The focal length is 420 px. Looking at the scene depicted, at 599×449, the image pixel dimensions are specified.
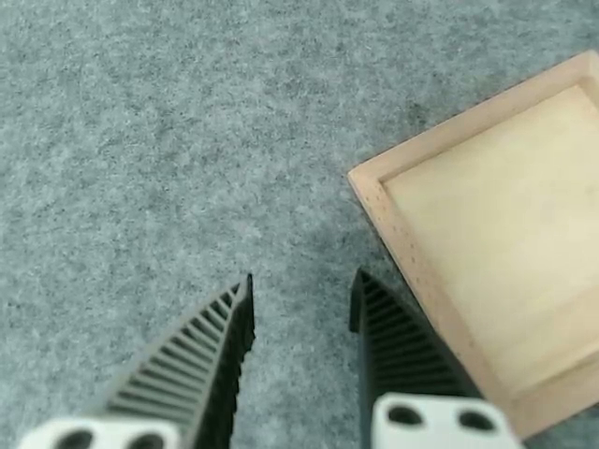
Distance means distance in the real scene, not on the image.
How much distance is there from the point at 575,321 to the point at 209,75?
195mm

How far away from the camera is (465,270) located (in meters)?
0.17

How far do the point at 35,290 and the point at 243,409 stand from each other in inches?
4.32

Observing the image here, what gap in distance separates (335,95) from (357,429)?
14.6 cm

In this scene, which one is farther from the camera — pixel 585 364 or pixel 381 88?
pixel 381 88

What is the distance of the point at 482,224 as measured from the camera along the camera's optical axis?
0.18 meters

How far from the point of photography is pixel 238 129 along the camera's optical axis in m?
0.20

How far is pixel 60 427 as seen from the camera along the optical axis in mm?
71

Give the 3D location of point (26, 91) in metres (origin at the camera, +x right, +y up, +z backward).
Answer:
(-0.143, 0.071, -0.223)

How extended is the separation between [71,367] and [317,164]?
13.9cm

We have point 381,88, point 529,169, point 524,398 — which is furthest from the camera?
point 381,88

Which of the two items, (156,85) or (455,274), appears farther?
(156,85)

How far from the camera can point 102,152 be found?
0.21m

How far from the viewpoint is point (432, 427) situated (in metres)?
0.07

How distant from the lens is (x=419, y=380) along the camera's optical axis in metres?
0.09

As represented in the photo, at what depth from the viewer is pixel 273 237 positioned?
0.19m

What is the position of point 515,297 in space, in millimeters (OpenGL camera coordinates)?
(86, -28, -168)

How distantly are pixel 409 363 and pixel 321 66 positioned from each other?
0.520 feet

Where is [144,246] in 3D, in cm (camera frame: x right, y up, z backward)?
(-7.0, -0.9, -19.2)

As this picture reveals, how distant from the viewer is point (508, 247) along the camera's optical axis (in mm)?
173

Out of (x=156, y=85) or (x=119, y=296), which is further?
(x=156, y=85)

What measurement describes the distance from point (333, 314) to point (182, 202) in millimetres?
86

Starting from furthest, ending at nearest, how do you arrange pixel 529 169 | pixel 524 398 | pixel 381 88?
pixel 381 88, pixel 529 169, pixel 524 398
